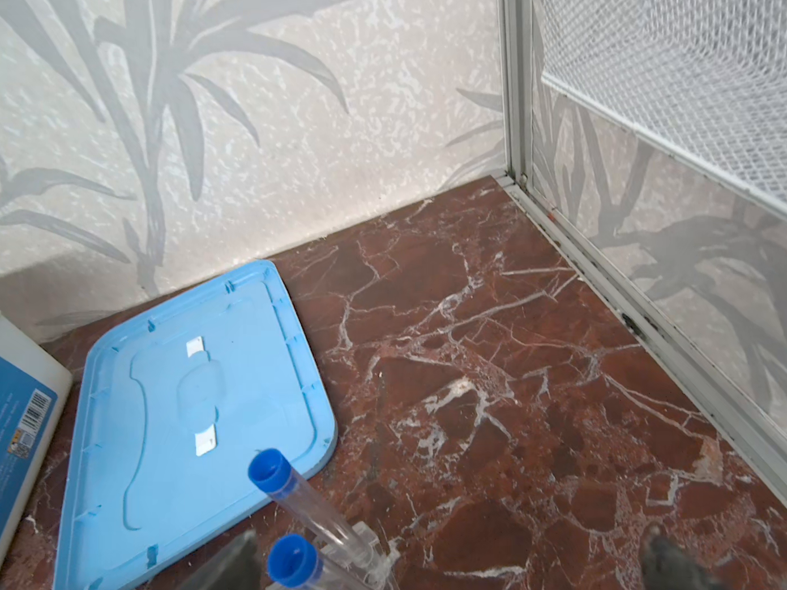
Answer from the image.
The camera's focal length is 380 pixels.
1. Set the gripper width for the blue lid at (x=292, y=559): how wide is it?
0.7 inches
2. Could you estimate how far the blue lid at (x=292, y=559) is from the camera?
5.8 inches
